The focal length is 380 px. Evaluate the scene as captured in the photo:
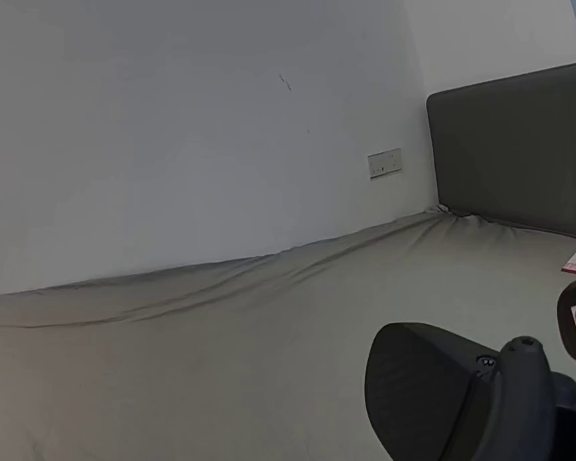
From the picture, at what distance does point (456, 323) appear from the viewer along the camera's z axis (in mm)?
846

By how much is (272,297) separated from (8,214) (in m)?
1.022

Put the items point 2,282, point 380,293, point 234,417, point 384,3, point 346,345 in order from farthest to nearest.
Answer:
1. point 384,3
2. point 2,282
3. point 380,293
4. point 346,345
5. point 234,417

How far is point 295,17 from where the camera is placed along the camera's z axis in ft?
4.555

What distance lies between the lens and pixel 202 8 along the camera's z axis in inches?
49.41

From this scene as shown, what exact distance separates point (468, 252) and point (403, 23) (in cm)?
105.1

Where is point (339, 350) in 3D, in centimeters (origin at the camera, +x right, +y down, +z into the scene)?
(12.5, 26.4, 83.7)

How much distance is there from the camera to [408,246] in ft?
4.509

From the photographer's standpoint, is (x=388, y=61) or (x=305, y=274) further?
(x=388, y=61)

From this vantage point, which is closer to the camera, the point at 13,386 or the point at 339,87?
the point at 13,386

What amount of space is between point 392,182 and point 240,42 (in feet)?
2.886

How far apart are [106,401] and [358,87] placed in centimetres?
143.1

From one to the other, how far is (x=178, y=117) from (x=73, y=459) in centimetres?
115.4

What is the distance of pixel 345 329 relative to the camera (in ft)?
3.016

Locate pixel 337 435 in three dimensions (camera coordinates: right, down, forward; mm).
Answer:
(103, 335, 589)

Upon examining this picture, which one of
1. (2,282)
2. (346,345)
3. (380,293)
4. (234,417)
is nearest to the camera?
(234,417)

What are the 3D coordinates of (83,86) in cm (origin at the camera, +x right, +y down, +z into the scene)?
(-73.1, -51.8, 116.6)

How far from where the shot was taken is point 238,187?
4.720 feet

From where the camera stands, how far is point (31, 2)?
3.332 ft

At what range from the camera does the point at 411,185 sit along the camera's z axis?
1709 millimetres

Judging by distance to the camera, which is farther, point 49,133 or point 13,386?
point 49,133

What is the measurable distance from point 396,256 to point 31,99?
1436 mm

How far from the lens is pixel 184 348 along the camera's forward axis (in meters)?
0.891
